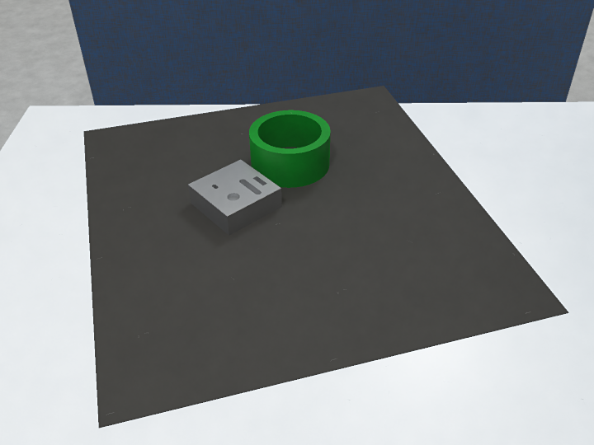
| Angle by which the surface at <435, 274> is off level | 0 degrees |
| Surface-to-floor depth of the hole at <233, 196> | 5 millimeters |
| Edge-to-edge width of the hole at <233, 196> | 14 millimeters |
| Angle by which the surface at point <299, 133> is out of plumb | 0 degrees |
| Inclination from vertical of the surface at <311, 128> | 0 degrees |
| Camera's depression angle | 40 degrees |
